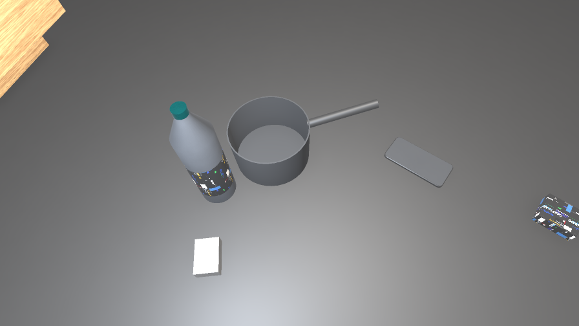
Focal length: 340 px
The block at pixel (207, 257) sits 73.4 cm from the camera.
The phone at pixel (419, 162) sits 85.5 cm from the camera.
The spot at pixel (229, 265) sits 75.4 cm from the camera.
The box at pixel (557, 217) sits 74.2 cm from the camera.
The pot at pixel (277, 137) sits 92.2 cm from the camera.
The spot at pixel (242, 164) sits 80.3 cm from the camera.
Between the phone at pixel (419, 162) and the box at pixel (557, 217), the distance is 31.1 cm.
